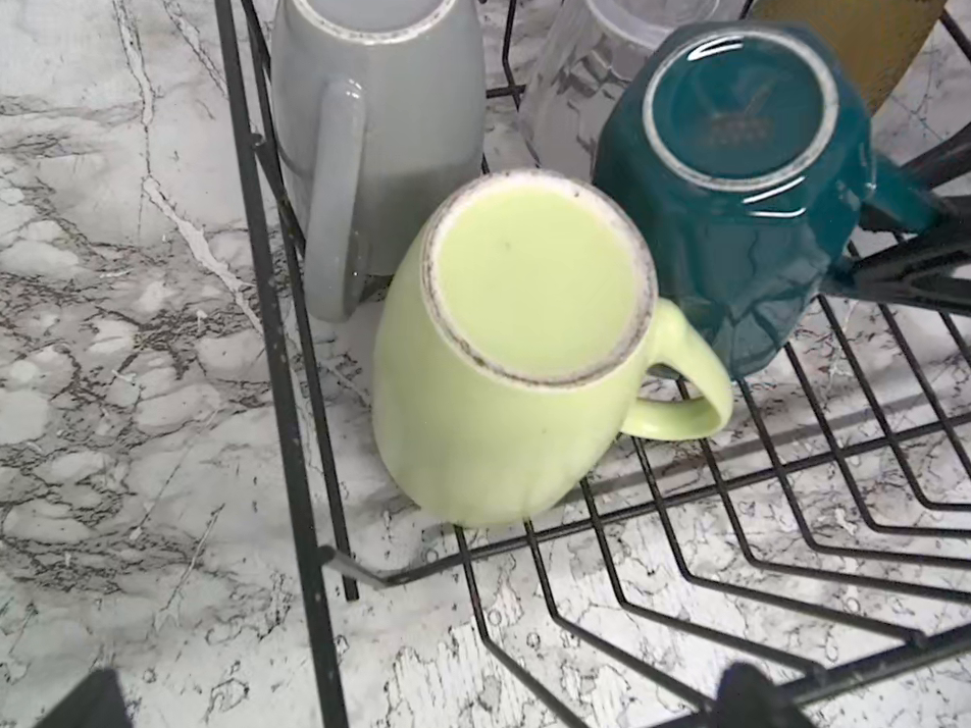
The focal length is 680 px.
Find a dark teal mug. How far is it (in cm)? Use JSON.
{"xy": [743, 166], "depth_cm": 18.1}
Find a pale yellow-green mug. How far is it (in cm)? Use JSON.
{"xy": [524, 328], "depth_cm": 15.9}
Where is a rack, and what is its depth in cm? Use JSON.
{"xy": [878, 532], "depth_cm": 26.4}
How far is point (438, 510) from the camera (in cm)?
20.8
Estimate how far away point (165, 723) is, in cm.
23.0
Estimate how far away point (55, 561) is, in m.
0.248
